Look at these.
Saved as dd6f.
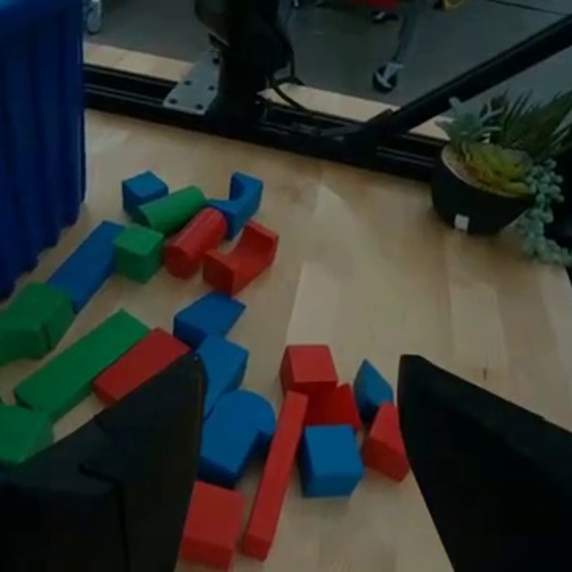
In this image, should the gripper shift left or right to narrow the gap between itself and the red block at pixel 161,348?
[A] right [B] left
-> B
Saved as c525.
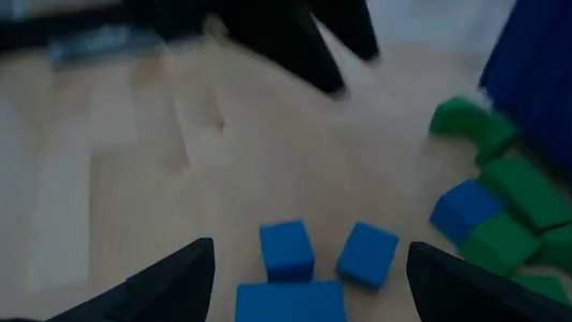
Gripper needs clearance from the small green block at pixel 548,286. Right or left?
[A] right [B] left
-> B
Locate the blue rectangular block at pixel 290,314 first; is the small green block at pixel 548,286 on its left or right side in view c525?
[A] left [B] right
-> B
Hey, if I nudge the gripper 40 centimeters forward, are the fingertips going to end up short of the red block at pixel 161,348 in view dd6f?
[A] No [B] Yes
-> A
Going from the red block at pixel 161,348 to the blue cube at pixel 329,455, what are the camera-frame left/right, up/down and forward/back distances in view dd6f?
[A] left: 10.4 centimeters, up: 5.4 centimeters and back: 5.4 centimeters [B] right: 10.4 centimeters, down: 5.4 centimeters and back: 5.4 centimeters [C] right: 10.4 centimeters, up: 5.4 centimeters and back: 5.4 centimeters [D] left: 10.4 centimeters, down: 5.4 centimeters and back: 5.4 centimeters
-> B
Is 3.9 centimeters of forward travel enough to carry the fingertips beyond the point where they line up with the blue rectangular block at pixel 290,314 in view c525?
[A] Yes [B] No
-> B
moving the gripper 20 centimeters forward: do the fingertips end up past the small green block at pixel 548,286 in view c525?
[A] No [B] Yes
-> B
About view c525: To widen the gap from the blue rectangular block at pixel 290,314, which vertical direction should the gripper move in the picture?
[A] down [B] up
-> B
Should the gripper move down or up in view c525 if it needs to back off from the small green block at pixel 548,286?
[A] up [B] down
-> A
